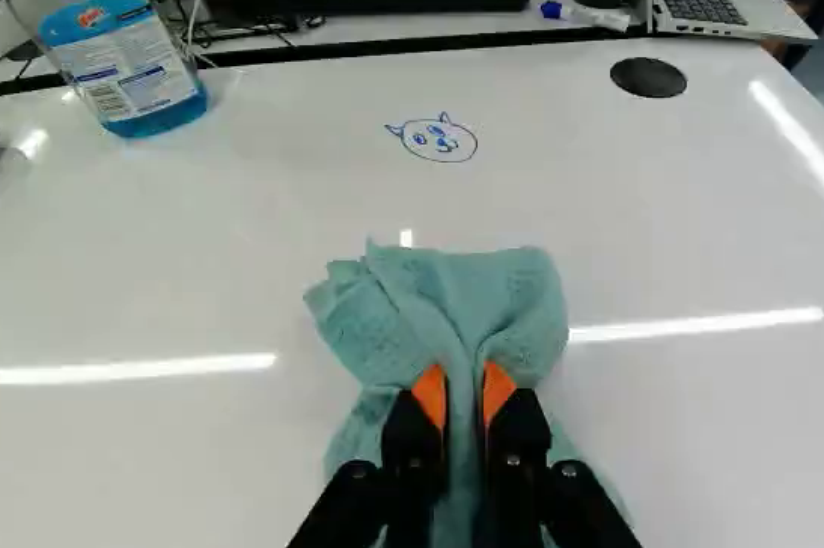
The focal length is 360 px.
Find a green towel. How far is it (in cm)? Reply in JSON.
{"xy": [398, 310], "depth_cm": 18.0}
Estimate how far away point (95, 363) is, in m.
0.255
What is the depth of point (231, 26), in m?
0.473
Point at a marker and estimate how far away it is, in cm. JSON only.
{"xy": [606, 18], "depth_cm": 47.3}
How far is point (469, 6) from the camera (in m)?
0.500
